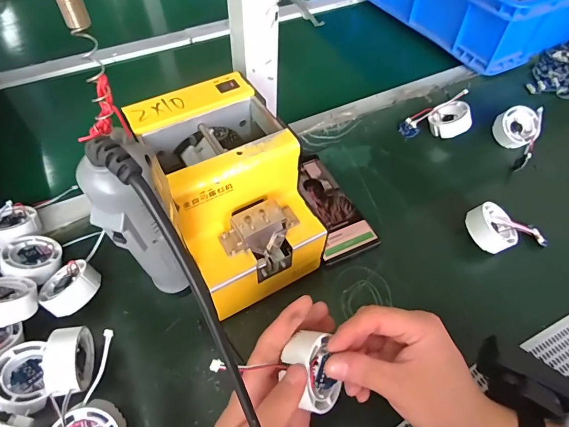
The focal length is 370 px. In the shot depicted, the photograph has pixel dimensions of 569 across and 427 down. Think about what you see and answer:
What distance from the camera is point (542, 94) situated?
2.013ft

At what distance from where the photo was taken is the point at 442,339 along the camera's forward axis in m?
0.27

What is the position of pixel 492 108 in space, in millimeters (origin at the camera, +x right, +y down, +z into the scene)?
(326, -165, 579)

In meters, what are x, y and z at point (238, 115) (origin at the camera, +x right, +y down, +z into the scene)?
(-0.047, -0.099, 0.372)

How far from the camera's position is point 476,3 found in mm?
578

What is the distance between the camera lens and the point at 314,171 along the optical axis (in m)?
0.48

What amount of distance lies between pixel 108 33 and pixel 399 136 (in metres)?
0.86

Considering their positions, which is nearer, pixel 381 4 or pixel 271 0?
pixel 271 0

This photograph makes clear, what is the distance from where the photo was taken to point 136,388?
13.37 inches

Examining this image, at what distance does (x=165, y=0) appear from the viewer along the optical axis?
1084mm

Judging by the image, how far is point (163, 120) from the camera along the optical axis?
333 mm

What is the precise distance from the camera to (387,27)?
0.79m

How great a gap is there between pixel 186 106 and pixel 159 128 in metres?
0.03

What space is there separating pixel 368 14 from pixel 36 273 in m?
0.81

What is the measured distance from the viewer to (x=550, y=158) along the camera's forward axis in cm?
53.0

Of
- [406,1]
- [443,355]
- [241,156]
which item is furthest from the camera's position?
[406,1]

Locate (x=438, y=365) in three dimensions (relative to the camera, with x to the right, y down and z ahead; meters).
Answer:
(0.108, 0.107, 0.259)

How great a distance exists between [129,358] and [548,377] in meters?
0.36

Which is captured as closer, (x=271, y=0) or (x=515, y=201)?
(x=271, y=0)

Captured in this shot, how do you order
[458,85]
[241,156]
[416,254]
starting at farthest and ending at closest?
[458,85], [416,254], [241,156]

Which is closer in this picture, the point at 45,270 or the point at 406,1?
the point at 45,270

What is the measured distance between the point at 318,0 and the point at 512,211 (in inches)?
24.93

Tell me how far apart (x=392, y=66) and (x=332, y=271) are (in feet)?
2.04
